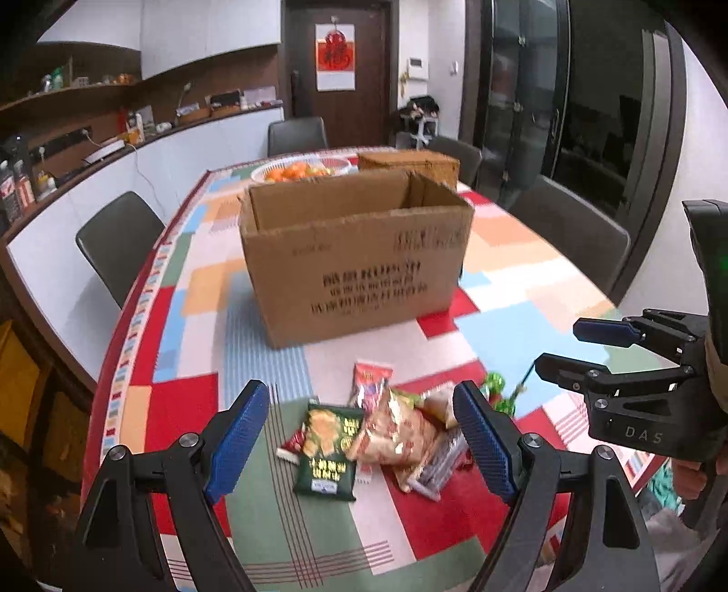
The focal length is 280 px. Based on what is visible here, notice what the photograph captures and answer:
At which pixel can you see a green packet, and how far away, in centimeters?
[328, 451], 21.2 centimeters

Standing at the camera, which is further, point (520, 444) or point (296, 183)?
point (296, 183)

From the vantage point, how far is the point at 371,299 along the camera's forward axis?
0.992ft

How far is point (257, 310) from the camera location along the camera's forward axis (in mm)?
368

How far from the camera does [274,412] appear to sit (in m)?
0.261

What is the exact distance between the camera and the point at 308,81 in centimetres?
174.9

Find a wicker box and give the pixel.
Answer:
[410,166]

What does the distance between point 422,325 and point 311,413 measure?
0.594ft

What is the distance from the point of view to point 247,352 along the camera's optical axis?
315mm

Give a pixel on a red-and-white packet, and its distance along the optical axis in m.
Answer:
(371, 380), 0.278 m

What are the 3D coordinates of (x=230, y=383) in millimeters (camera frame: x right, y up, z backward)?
(-146, -83, -283)

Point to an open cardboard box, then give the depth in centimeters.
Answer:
(360, 264), 26.4 centimeters

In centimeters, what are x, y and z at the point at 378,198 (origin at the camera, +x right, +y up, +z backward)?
(2.5, 15.7, -37.3)

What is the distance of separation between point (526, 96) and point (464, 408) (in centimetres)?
189.6

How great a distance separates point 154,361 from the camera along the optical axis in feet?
0.968

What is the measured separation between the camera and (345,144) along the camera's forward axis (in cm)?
226.3

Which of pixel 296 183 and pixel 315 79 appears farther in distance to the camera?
pixel 315 79

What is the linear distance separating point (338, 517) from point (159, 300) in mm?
418

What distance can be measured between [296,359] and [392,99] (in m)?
2.481

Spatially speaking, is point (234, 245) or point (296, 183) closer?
point (296, 183)

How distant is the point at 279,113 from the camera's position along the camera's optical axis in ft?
5.076
